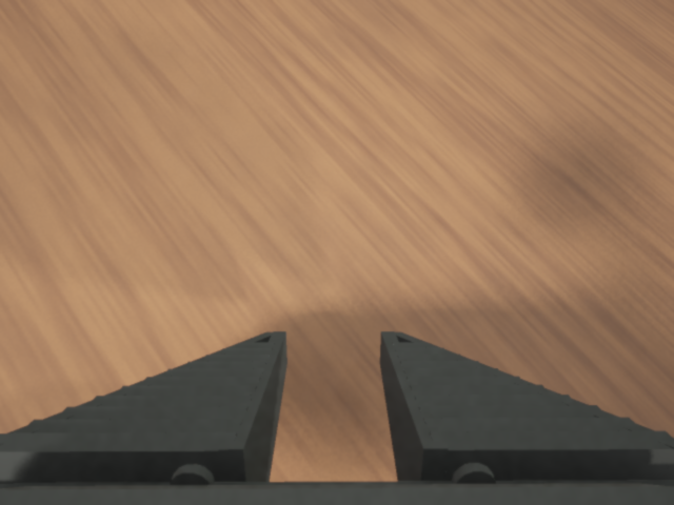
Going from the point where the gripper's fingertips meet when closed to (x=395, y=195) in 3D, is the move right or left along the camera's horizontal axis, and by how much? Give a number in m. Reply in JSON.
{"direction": "right", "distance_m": 0.022}

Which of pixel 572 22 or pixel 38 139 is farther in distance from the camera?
pixel 572 22

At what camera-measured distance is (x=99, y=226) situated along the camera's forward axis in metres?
0.121

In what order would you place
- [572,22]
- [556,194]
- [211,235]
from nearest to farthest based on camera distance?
[211,235] → [556,194] → [572,22]

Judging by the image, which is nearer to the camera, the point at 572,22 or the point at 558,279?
the point at 558,279

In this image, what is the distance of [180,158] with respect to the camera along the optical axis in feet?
0.438

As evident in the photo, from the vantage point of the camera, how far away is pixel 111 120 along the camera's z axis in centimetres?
13.6

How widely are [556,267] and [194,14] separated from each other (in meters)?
0.175

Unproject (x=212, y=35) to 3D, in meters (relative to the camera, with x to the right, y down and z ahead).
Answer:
(-0.051, -0.089, 0.157)

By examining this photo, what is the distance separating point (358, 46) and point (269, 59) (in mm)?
40

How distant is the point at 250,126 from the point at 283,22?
0.191ft

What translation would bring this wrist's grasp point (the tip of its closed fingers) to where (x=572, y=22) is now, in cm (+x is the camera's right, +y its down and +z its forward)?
(11.9, -14.0, 9.2)

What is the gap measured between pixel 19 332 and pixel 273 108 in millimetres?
108

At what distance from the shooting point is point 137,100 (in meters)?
0.140

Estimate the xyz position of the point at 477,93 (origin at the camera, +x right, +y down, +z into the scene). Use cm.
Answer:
(6.0, -6.8, 16.4)

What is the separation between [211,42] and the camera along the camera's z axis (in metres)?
0.156

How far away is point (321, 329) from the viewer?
0.117 m

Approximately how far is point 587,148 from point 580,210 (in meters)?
0.032

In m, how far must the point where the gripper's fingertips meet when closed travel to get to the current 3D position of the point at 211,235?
0.056

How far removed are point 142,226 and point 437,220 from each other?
9.9 centimetres

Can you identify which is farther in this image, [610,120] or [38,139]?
[610,120]

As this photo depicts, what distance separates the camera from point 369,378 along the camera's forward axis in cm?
11.3

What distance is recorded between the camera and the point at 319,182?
137mm

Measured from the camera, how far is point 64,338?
0.351 ft

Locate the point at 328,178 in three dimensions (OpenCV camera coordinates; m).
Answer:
(-0.003, -0.027, 0.138)

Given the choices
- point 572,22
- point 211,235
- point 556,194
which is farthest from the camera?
point 572,22
